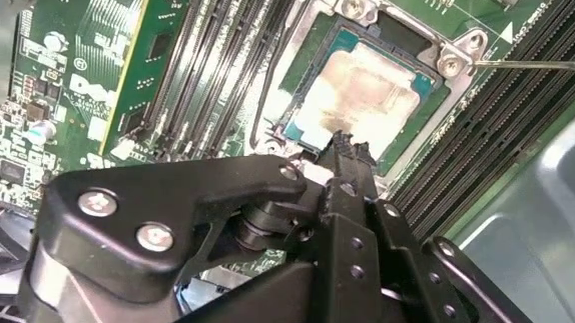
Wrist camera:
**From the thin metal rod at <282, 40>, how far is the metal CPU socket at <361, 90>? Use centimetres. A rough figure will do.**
about 4 cm

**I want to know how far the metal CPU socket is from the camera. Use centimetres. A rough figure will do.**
about 16 cm

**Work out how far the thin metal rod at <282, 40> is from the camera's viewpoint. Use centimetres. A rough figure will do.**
about 16 cm

